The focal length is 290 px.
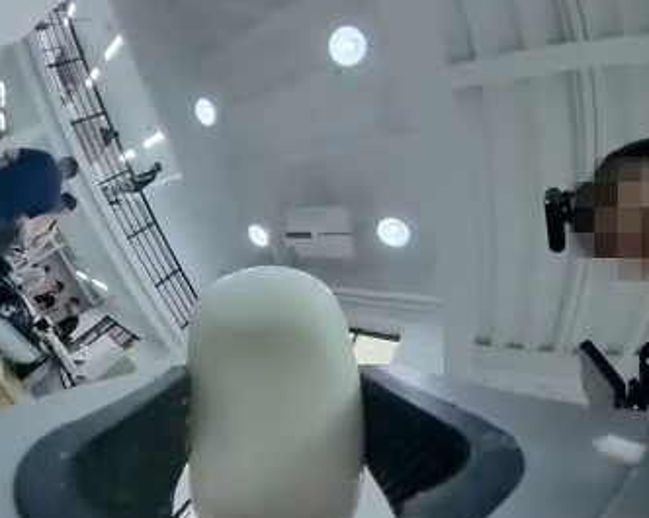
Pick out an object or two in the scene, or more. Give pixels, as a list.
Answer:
- soap (268, 405)

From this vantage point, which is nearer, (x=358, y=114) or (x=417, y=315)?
(x=358, y=114)

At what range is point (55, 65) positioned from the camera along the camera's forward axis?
3504mm

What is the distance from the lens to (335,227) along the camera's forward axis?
5.553 metres

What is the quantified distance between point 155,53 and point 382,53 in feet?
15.789

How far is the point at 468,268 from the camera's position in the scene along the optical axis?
1662 mm

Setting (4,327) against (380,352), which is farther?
(380,352)

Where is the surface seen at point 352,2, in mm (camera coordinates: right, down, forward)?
(606, -3919, 3653)

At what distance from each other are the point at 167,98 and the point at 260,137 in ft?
7.930

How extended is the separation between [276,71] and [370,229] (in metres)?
3.516

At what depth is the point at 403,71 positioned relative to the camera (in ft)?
3.803

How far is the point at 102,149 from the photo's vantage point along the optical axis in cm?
467.0

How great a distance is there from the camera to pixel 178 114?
18.447ft

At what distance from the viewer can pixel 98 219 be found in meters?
4.470

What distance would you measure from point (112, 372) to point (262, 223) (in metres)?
4.745

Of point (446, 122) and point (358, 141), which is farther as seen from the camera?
point (358, 141)

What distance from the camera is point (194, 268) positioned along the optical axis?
6.740 meters

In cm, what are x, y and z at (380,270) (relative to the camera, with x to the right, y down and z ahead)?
(114.4, 24.6, 615.0)
